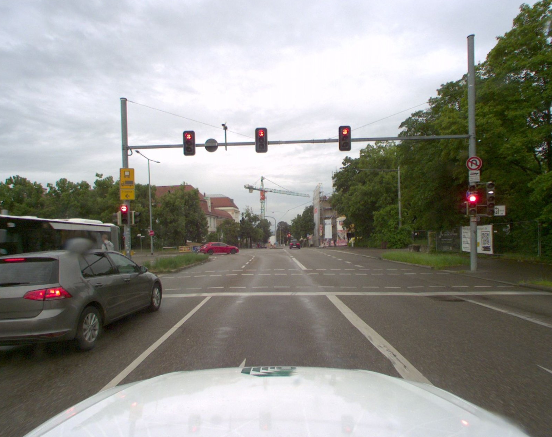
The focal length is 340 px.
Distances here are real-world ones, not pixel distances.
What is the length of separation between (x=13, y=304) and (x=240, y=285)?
7137mm

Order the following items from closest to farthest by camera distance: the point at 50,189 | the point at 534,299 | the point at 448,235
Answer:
1. the point at 534,299
2. the point at 448,235
3. the point at 50,189

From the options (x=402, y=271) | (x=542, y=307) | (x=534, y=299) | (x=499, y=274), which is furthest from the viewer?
(x=402, y=271)

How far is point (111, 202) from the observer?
5586 cm

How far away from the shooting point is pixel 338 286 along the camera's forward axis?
10.5m

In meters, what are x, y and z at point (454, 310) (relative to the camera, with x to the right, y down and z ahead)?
(3.67, 1.88, 6.99)

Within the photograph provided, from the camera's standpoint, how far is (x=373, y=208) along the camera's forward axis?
4713cm

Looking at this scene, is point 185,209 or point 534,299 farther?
point 185,209

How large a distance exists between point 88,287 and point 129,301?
1.34 m

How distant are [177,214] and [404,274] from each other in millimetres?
50064

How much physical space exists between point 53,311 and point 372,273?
12.5 metres

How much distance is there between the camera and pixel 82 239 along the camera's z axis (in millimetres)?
18258

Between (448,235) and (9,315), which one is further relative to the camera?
(448,235)

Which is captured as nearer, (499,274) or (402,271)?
(499,274)

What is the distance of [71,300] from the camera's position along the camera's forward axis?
4.30 m

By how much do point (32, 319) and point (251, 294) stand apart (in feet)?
18.4

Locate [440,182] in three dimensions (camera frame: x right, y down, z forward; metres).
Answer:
(10.82, -2.27, 22.83)

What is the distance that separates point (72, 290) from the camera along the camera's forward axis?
175 inches

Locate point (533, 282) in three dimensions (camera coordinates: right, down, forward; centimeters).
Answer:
(781, 195, 1046)

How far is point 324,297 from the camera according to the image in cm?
838

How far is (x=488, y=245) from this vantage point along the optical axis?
69.0 feet

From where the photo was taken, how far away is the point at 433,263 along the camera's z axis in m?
17.1

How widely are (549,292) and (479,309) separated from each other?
3.60 metres
